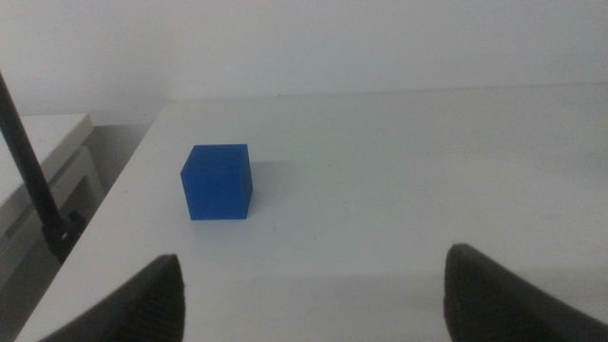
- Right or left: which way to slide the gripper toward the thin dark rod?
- Left.
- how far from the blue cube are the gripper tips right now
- Approximately 0.258 m.
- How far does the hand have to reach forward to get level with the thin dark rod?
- Approximately 0.281 m.
